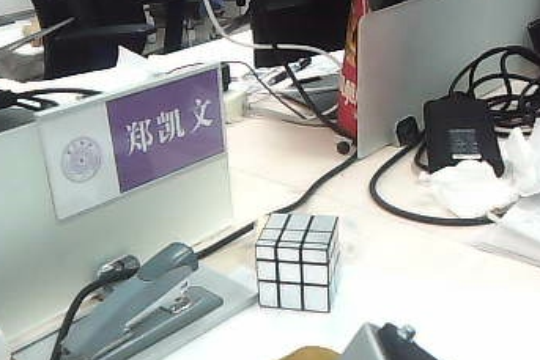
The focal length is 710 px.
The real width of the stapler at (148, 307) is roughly 0.05 m.
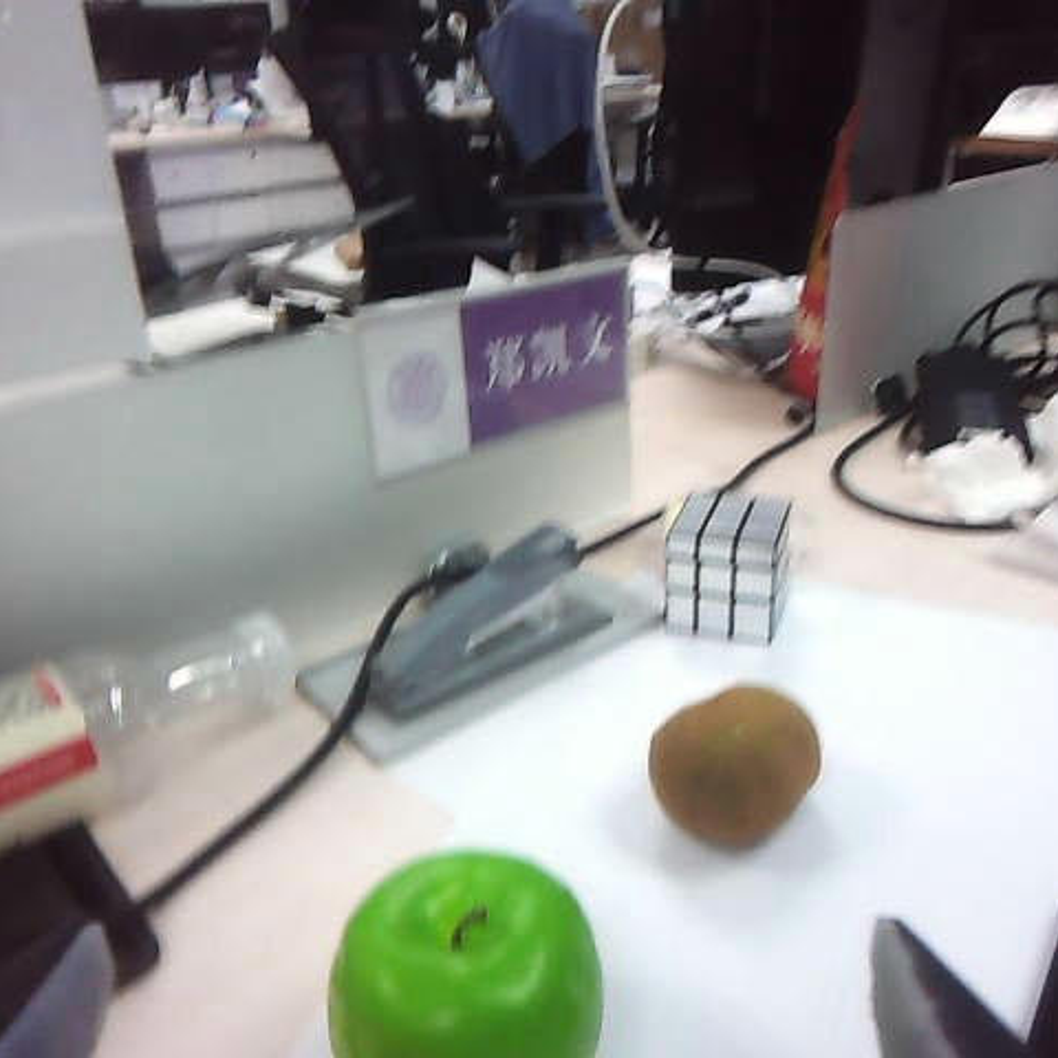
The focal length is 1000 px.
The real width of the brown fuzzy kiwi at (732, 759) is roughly 0.06 m.
